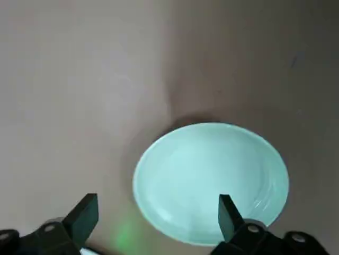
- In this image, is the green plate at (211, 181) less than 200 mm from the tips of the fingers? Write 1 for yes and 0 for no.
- 1
